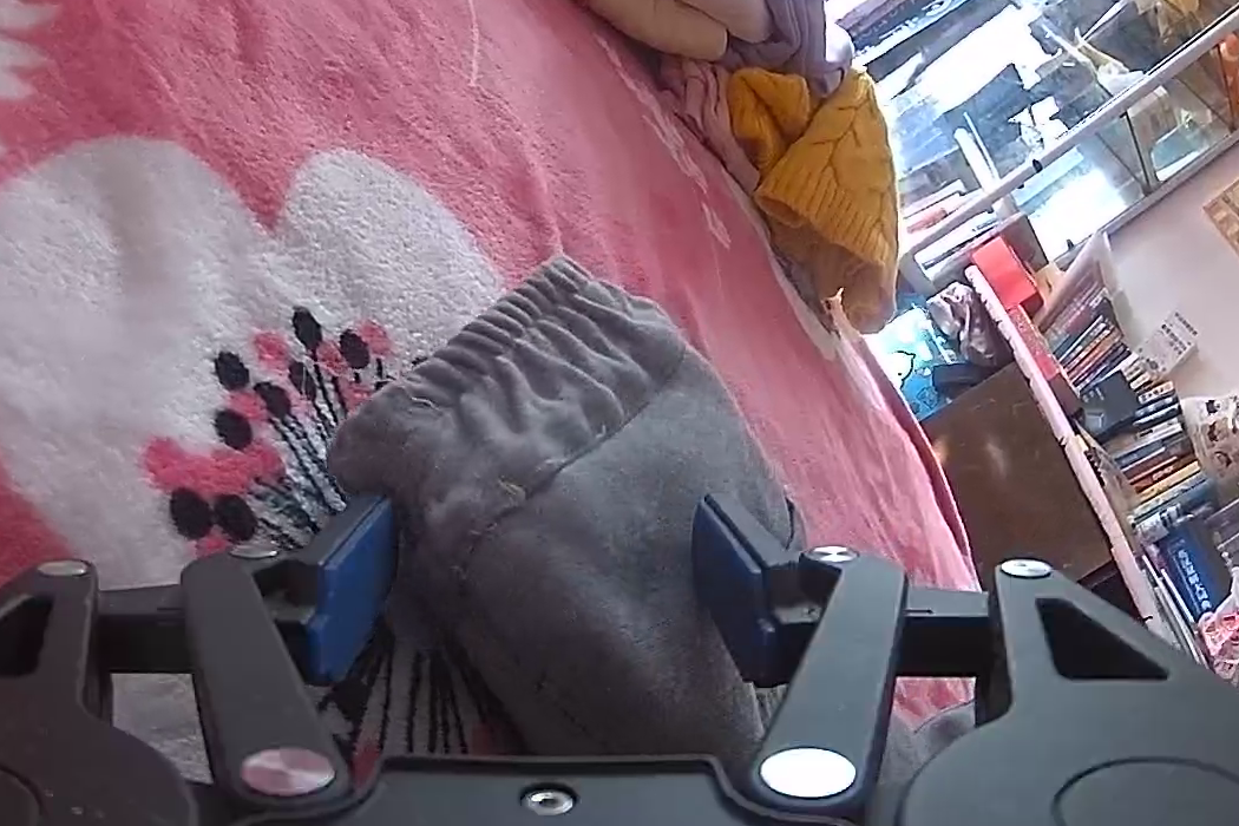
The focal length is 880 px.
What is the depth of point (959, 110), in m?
2.011
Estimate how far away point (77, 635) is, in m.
0.075
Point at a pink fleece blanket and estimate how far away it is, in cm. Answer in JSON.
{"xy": [69, 80], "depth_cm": 17.2}
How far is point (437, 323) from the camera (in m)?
0.242
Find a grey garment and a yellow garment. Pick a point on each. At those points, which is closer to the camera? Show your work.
Grey garment: at (546, 458), depth ≈ 15.6 cm
Yellow garment: at (828, 176), depth ≈ 66.0 cm
Depths: 15.6 < 66.0
Answer: grey garment
